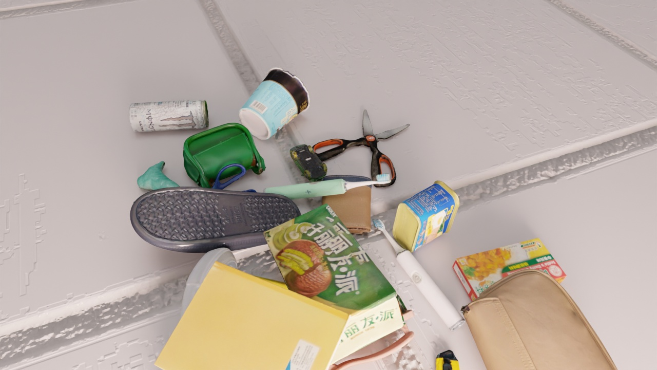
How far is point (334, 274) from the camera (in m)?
0.62
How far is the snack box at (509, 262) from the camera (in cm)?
74.4
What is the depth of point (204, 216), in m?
0.71
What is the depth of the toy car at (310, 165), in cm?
88.3
